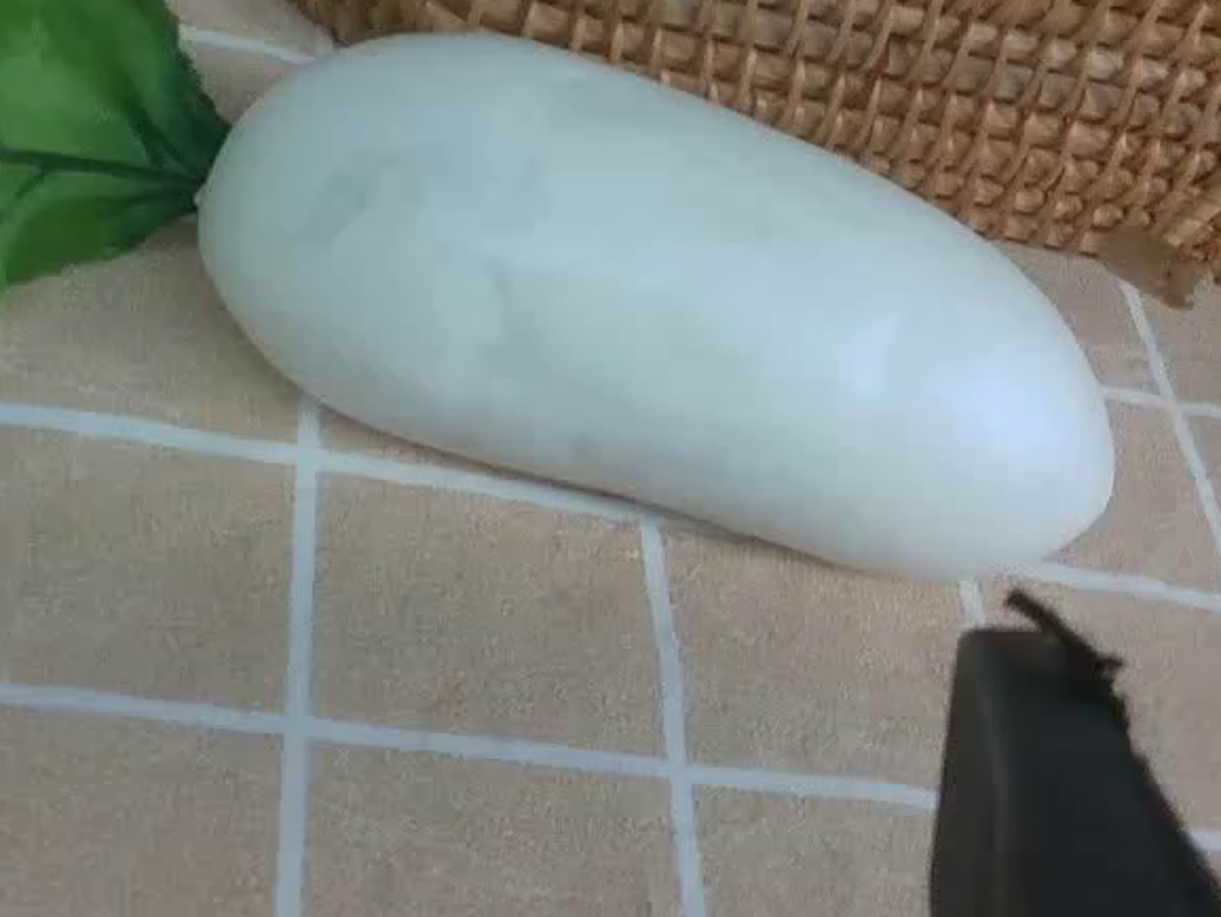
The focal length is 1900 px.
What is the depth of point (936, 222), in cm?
25.0
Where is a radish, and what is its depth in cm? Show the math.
Pixel: (647, 303)
Endpoints: (370, 422), (457, 37)
Apparent size = √((457 - 370)² + (422 - 37)²) = 395 px
Actual size ≈ 5.1 cm
Depth = focal length × actual size / apparent size = 1900 × 5.1 / 395 = 24.5 cm
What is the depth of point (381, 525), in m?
0.247
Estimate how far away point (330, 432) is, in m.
0.254
